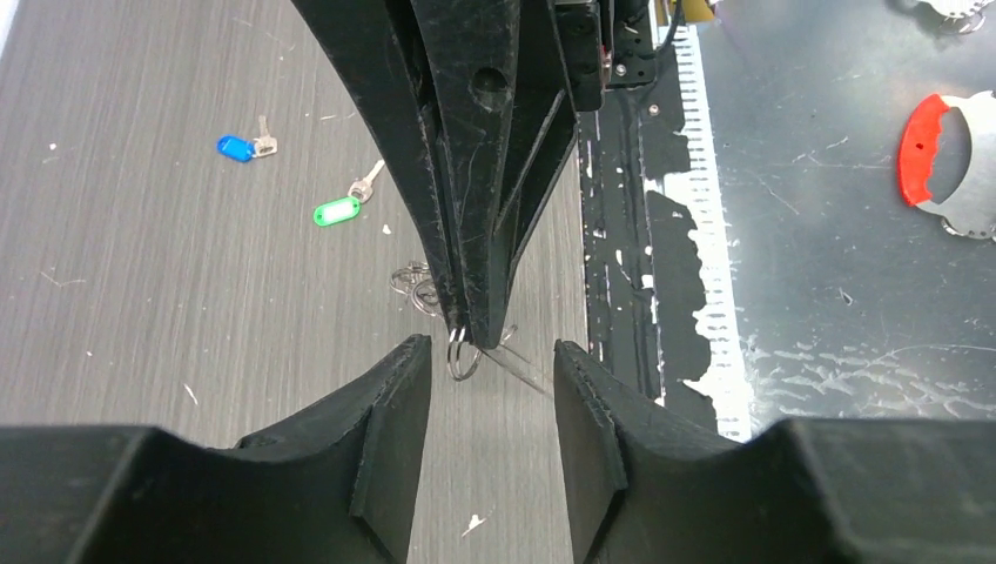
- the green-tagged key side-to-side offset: 15.5 cm to the left.
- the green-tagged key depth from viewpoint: 51.0 cm.
